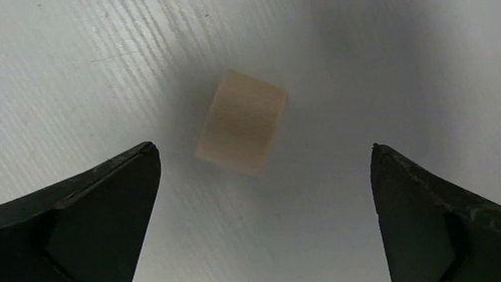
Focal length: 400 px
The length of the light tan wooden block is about 42 millimeters.
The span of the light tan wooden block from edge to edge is 29 millimeters.
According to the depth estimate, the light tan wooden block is 170 millimeters from the camera.
